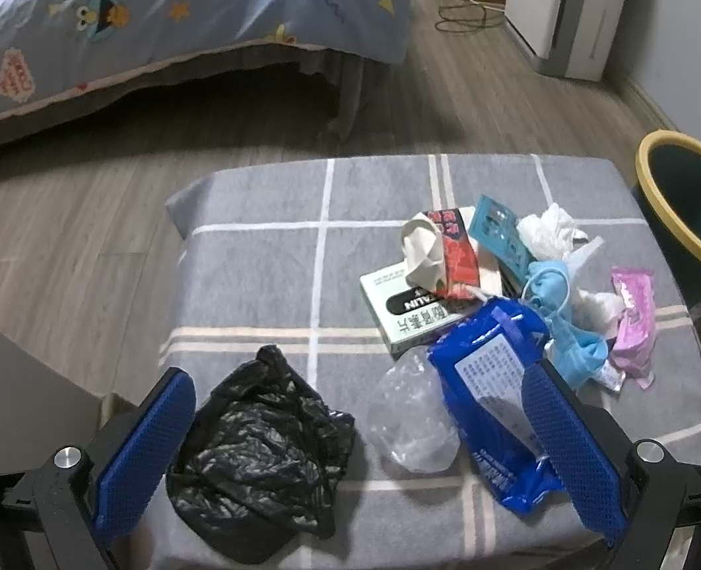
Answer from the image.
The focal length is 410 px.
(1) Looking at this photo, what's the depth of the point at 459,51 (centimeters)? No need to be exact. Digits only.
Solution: 105
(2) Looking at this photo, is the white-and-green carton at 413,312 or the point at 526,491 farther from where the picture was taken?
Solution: white-and-green carton at 413,312
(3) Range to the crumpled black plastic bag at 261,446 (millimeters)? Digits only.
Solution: 256
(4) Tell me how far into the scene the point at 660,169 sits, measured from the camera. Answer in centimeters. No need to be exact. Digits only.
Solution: 47
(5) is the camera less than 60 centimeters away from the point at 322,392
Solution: yes
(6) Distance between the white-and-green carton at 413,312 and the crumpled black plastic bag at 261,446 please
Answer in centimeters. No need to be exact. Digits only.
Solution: 16
